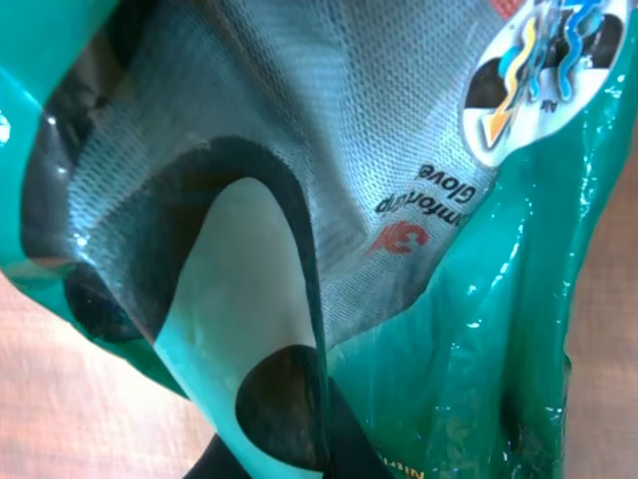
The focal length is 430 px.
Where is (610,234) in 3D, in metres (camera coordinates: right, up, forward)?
(0.093, 0.002, 0.142)

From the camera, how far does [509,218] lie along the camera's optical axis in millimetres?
131

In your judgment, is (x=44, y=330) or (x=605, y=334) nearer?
(x=605, y=334)

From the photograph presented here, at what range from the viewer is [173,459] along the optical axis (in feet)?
0.515

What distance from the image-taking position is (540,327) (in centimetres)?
13.3

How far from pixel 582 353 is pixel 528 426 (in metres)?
0.029

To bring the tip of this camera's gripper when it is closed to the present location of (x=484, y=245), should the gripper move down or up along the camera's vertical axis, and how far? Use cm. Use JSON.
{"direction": "up", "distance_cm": 3.3}

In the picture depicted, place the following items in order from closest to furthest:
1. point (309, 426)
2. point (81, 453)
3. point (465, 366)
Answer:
point (309, 426) < point (465, 366) < point (81, 453)

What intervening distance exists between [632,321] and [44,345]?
21.6cm

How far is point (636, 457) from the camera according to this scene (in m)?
0.133

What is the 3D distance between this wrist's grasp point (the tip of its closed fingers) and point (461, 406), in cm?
6.4

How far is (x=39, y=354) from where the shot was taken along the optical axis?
0.174m

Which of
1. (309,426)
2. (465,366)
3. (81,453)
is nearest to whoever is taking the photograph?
(309,426)

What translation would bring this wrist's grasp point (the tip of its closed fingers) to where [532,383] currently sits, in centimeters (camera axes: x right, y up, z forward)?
(7.0, -0.9, 3.8)

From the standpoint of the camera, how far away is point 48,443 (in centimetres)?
16.7

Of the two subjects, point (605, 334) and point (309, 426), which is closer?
point (309, 426)

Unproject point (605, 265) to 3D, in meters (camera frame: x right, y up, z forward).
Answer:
(0.090, -0.008, 0.141)

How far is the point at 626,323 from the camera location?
13.8 centimetres

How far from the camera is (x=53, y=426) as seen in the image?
168 mm

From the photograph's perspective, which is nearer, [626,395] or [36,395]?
[626,395]

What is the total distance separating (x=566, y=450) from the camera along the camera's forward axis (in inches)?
5.35

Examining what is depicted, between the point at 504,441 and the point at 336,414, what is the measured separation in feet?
0.288

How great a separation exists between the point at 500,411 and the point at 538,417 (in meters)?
0.011

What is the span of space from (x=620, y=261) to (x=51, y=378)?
21.4 cm

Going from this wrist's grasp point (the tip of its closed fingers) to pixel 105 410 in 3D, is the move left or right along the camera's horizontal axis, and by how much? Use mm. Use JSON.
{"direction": "left", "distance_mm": 78}

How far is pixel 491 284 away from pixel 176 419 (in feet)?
0.399

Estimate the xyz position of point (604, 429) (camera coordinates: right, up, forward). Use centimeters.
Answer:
(8.6, -5.7, 13.5)
